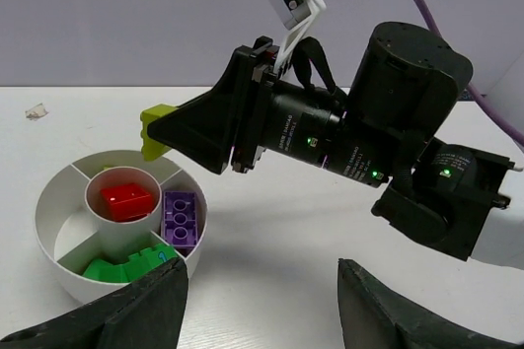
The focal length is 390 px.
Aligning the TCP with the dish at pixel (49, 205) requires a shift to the left.
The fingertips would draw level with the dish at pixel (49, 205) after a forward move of 6.1 inches.
